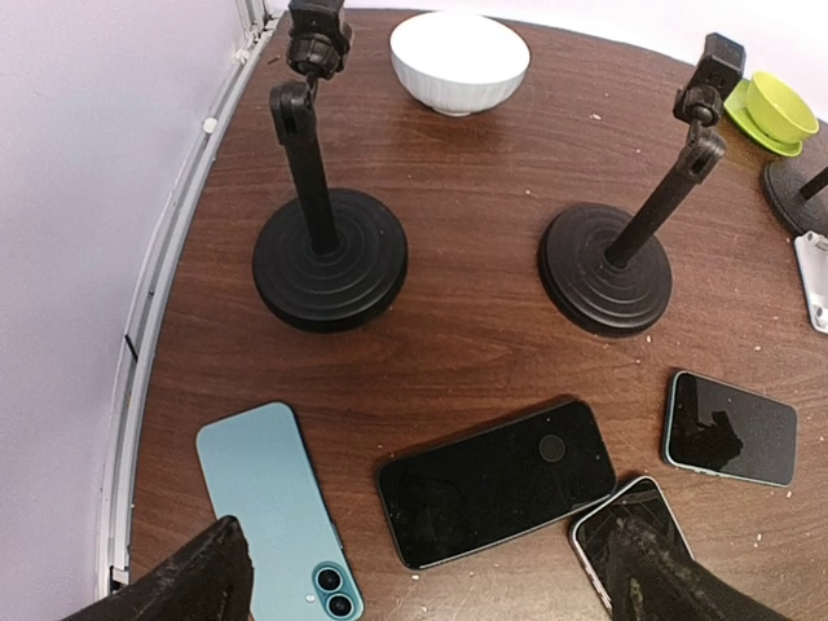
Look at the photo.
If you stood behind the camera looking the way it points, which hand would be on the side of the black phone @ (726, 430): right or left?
right
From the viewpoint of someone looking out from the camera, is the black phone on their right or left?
right
